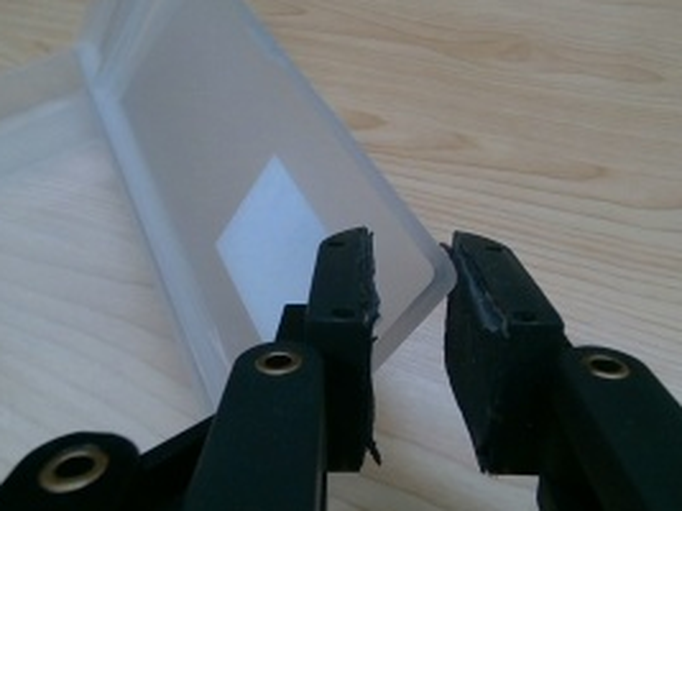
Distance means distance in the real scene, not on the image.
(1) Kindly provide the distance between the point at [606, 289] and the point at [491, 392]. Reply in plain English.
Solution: I'd say 0.104 meters.
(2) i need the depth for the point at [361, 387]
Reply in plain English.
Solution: Roughly 0.077 meters from the viewpoint.
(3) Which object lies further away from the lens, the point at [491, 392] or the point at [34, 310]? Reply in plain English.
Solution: The point at [34, 310] is deeper.
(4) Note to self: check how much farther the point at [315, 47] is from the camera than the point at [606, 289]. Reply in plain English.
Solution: That's about 0.090 meters.
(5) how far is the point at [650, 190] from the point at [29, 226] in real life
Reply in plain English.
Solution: It's about 0.223 meters.
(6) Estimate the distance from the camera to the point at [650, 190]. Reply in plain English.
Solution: Depth: 0.182 meters.
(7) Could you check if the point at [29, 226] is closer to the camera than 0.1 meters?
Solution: no
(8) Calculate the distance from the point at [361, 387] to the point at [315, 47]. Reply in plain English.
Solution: It's about 0.209 meters.
